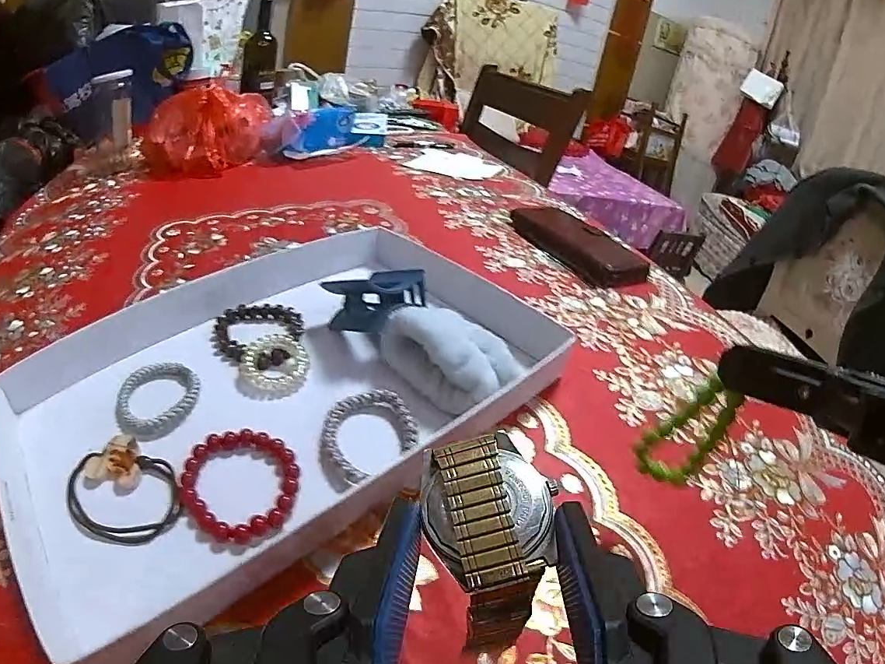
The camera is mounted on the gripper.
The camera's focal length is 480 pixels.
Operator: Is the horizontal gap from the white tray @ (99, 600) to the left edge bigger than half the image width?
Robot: No.
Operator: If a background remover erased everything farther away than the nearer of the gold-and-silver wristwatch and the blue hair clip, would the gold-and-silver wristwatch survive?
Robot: Yes.
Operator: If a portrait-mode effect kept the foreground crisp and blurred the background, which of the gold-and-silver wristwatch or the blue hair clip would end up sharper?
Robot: The gold-and-silver wristwatch.
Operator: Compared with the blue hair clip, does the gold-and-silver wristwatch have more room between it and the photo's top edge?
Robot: Yes.
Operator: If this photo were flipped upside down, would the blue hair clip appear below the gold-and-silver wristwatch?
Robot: Yes.
